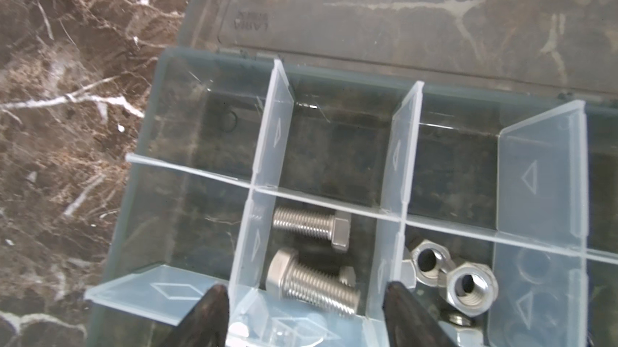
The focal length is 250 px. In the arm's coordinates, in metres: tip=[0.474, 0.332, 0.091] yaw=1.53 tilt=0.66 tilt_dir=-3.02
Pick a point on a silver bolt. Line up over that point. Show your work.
Silver bolt: pixel (294, 280)
Spot straight below the gripper: (321, 259)
Offset right in the image ≈ -0.015 m
Offset up in the image ≈ -0.009 m
Image right, in the arm's axes = (cos(yaw), sin(yaw)) = (cos(1.53), sin(1.53)) = (0.041, 0.999)
Image up, in the arm's axes = (-sin(yaw), cos(yaw)) = (-0.999, 0.041)
Move = offset right × image right + offset up × image up = -0.015 × (0.041, 0.999) + (-0.009) × (-0.999, 0.041) = (0.008, -0.015) m
Target = tip + move = (0.474, 0.332) + (0.008, -0.015) = (0.482, 0.317) m
Length of the move = √(0.008² + (-0.015)²) = 0.017 m
Lined up already (within 0.02 m)? 0.017 < 0.02, so yes
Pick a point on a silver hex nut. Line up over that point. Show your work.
Silver hex nut: pixel (468, 283)
Spot straight below the gripper: (321, 259)
Offset right in the image ≈ 0.084 m
Offset up in the image ≈ -0.007 m
Image right, in the arm's axes = (cos(yaw), sin(yaw)) = (cos(1.53), sin(1.53)) = (0.041, 0.999)
Image up, in the arm's axes = (-sin(yaw), cos(yaw)) = (-0.999, 0.041)
Move = offset right × image right + offset up × image up = 0.084 × (0.041, 0.999) + (-0.007) × (-0.999, 0.041) = (0.010, 0.084) m
Target = tip + move = (0.474, 0.332) + (0.010, 0.084) = (0.484, 0.416) m
Length of the move = √(0.010² + 0.084²) = 0.085 m
Lined up already (within 0.02 m)? 0.085 ≥ 0.02, so no
